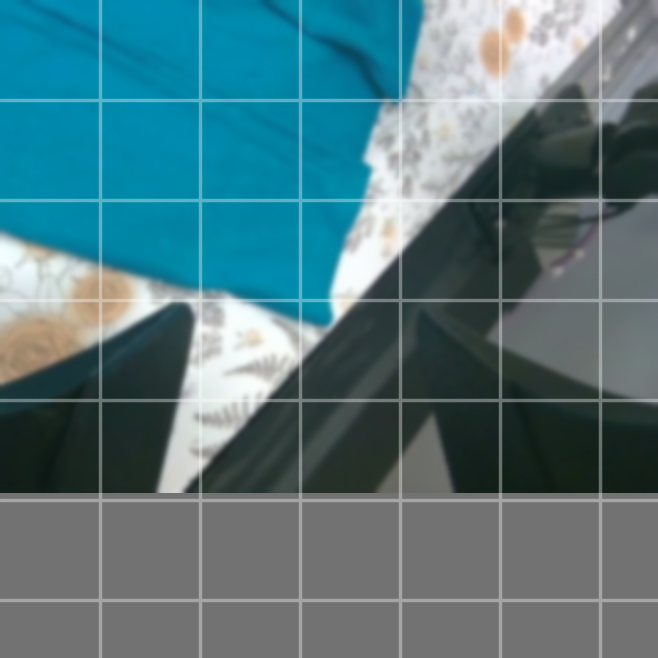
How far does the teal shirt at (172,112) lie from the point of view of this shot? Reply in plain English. The depth of the teal shirt at (172,112) is 25.2 cm.
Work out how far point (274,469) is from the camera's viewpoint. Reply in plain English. Looking through the camera, point (274,469) is about 29.7 cm away.
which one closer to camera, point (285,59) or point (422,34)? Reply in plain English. Between point (285,59) and point (422,34), the lens is nearest to point (285,59).
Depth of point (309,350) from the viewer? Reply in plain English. The image puts point (309,350) at a depth of 30.8 cm.
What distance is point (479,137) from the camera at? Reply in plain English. Seen from the camera, point (479,137) lies at a depth of 40.3 cm.
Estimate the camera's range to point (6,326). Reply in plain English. The estimated depth of point (6,326) from the camera is 21.0 cm.
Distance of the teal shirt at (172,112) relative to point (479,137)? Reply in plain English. Point (479,137) and the teal shirt at (172,112) sit about 26.0 cm from each other.
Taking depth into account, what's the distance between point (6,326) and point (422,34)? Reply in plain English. From point (6,326) to point (422,34) it is 33.3 cm.
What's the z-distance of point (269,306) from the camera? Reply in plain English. The distance from the camera to point (269,306) is 28.6 cm.
